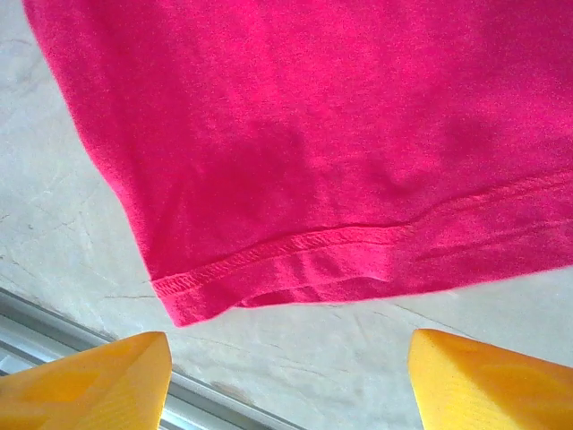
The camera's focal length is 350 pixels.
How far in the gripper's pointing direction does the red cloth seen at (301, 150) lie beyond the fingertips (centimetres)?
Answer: 6.9
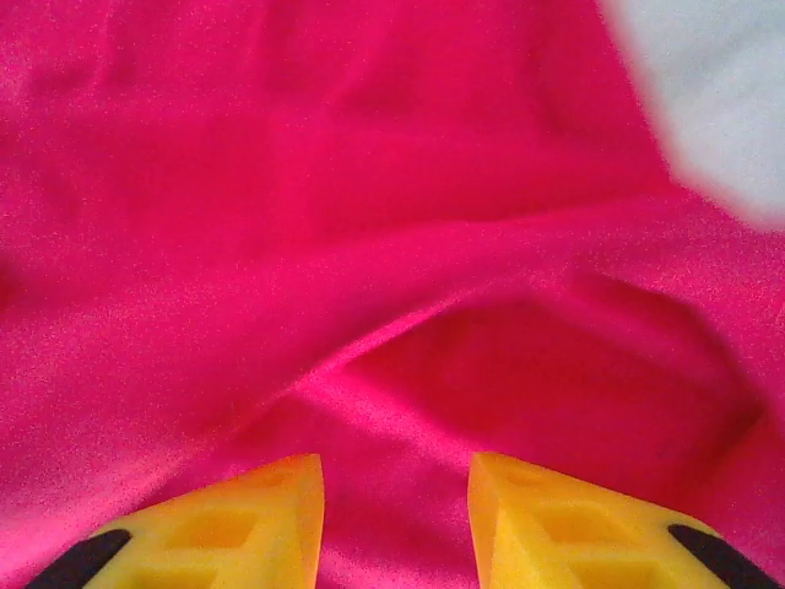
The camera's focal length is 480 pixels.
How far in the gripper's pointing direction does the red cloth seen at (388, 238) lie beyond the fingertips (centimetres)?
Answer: 8.4
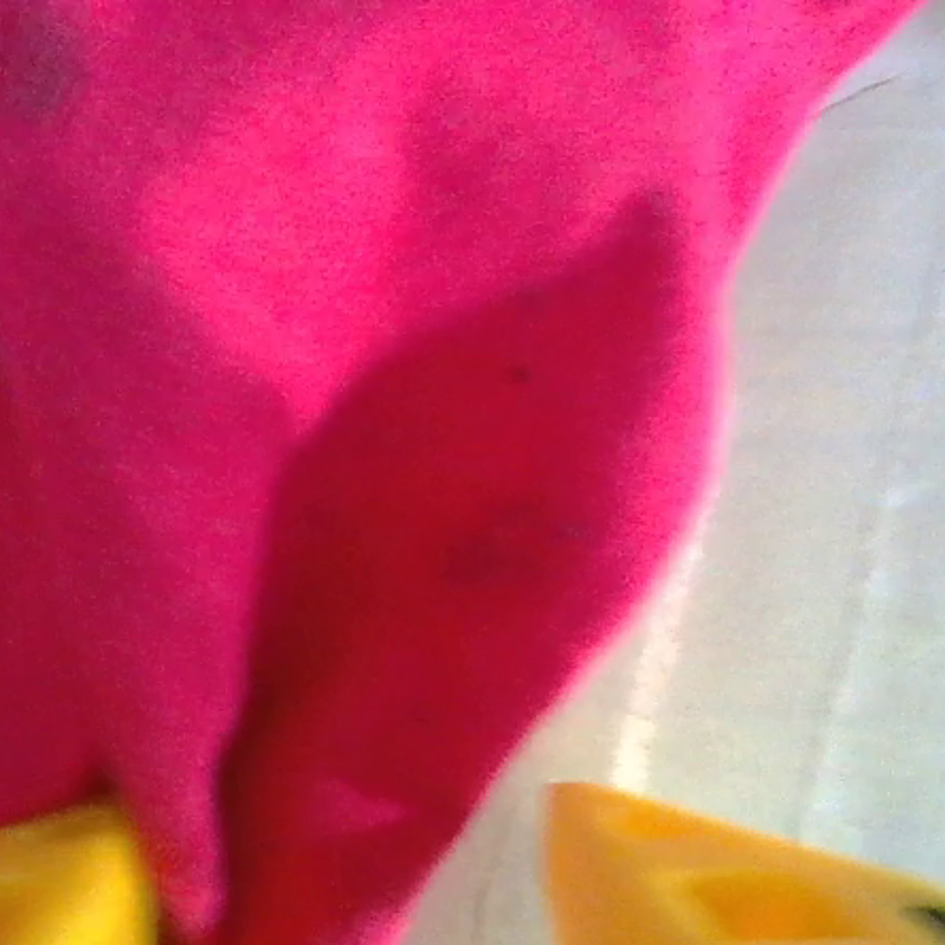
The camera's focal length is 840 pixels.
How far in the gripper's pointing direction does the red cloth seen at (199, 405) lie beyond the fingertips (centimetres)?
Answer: 2.9
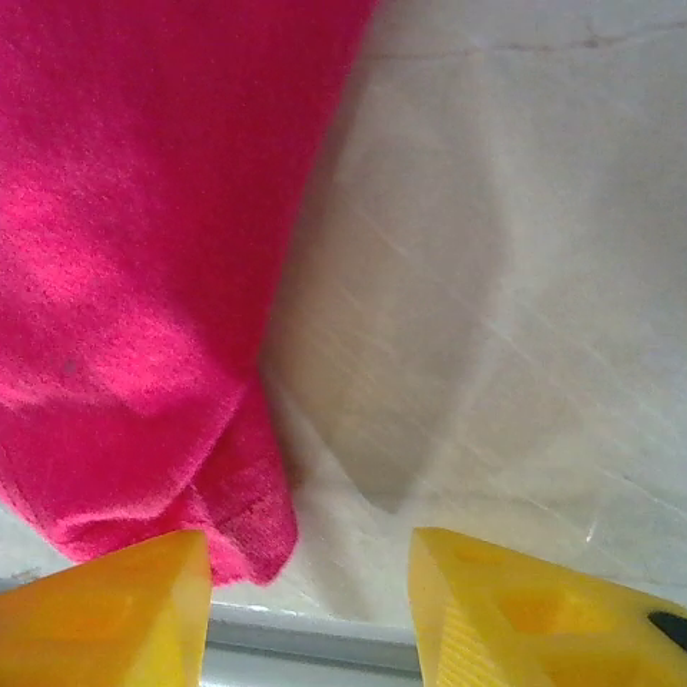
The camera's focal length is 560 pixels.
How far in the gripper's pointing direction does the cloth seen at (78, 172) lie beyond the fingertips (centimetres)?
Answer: 1.2
